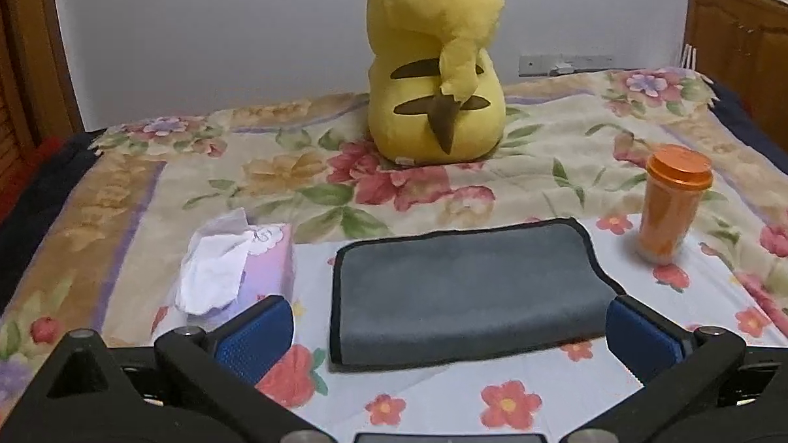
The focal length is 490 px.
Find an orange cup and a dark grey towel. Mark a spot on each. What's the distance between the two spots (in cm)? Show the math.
Orange cup: pixel (678, 173), depth ≈ 50.0 cm
Dark grey towel: pixel (439, 296), depth ≈ 50.2 cm
Gap in the image plane ≈ 29.5 cm
Depth gap = 50.2 - 50.0 = 0.2 cm
Total distance = sqrt(gap in the image plane^2 + depth gap^2) = sqrt(29.5^2 + 0.2^2) = 29.5 cm
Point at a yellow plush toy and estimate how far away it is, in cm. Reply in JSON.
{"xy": [435, 5], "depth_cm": 67.5}
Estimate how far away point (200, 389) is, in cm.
7.0
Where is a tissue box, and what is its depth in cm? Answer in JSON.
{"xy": [268, 264], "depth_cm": 47.0}
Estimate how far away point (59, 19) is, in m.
1.329
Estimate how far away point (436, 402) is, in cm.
40.2
